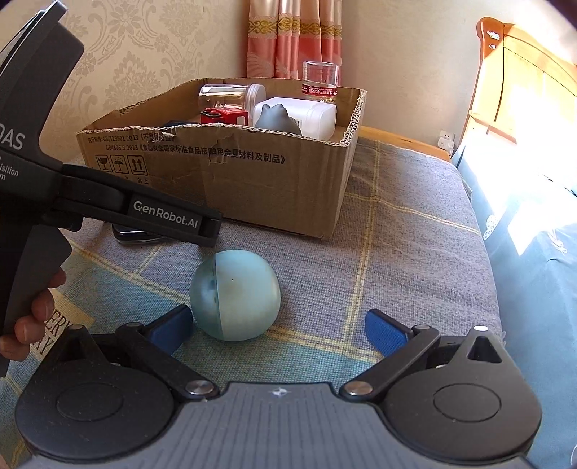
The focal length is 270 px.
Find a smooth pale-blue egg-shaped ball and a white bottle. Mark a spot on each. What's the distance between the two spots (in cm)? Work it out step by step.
Smooth pale-blue egg-shaped ball: pixel (235, 292), depth ≈ 12.4 cm
White bottle: pixel (315, 118), depth ≈ 25.6 cm
Difference in the image plane ≈ 16.6 cm
Depth difference = 25.6 - 12.4 = 13.2 cm
Straight-line distance = √(difference in the image plane² + depth difference²) = √(16.6² + 13.2²) = 21.2 cm
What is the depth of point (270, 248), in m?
0.193
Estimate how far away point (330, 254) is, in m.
0.190
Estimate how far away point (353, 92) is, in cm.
31.5
